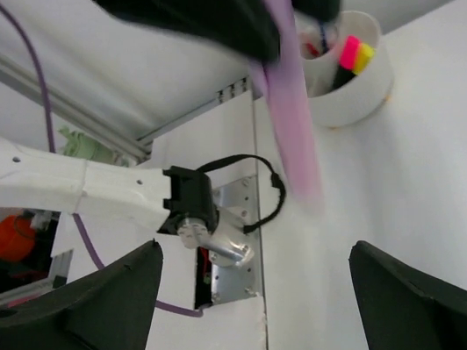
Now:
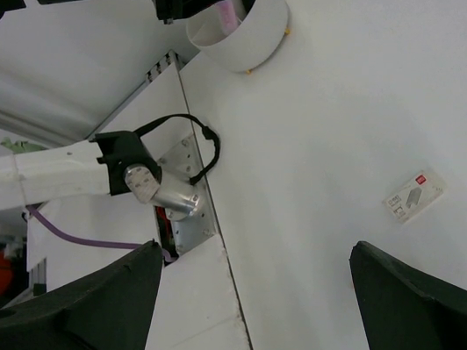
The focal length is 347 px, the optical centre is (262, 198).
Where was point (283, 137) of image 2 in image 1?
[358, 214]
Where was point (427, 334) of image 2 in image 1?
on the gripper
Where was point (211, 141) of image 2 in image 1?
[277, 191]
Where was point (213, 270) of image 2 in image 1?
[248, 335]
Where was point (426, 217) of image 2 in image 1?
out of view
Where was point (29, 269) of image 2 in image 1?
[53, 255]
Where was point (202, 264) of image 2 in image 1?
[236, 323]
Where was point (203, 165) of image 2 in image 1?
[260, 214]
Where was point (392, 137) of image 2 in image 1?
out of view
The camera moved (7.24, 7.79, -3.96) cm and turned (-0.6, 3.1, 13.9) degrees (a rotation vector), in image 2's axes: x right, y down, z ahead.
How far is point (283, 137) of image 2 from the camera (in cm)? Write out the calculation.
In image 1: (358, 214)
Lens distortion: small
Corrected for the turn = (358, 214) rotated by (0.6, -3.1, -13.9) degrees = (339, 189)
Parallax in x = 339 - 283 = 56 px
Pixels from centre = 339 - 262 = 77 px
Depth = (focal length * move right - pixels from centre * move ahead) / parallax = (347 * 7.24 - 77 * (-3.96)) / 56 = (2512.28 - (-304.92)) / 56 = 2817.2 / 56 = 50.3 cm
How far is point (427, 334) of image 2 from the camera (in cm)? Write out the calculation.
In image 1: it moves with the camera, so can't triangulate
Depth ≈ 8.3 cm
